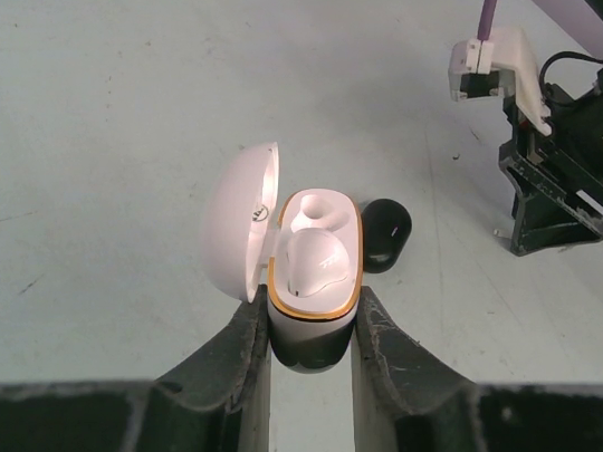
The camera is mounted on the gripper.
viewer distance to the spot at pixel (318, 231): 115 mm
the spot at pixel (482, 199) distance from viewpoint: 427 mm
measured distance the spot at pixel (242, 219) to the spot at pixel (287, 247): 15 mm
